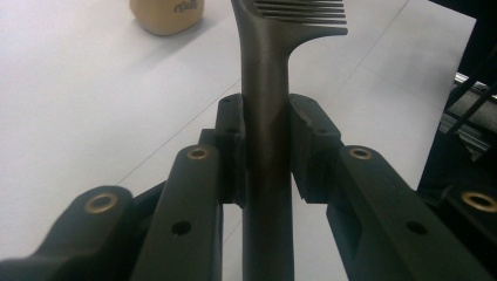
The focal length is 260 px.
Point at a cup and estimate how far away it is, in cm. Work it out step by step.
Position in the image: (167, 15)
Edges: (135, 18), (201, 18)
Apparent size = 201 - 135 = 66 px
Real size ~ 7.4 cm
Depth = focal length * real size / apparent size = 260 * 7.4 / 66 = 29.2 cm
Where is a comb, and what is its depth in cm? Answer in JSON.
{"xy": [266, 117], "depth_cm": 9.3}
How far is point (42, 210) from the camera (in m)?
0.18
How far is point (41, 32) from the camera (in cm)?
27.5
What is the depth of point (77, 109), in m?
0.23
